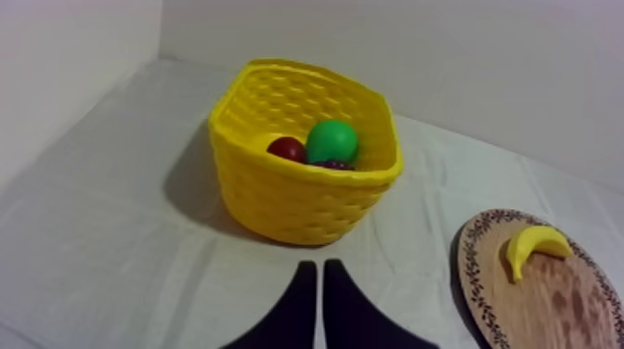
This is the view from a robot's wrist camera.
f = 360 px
Question: Seen from the camera, in which direction would pushing the red fruit near <287, 147> sideways never bring it nearer to the banana: right or left?
Answer: left

Question: A graduated filter darkens the photo progressively toward its top edge. Which of the banana or the red fruit near <287, 147> gets darkened more?
Answer: the red fruit

Question: Scanning the photo from top to bottom, do you reach the banana after the red fruit near <287, 147>?
Answer: yes

Question: Turn this picture upside down. Is the red fruit near <287, 147> then on the right or left of the banana?
Answer: right

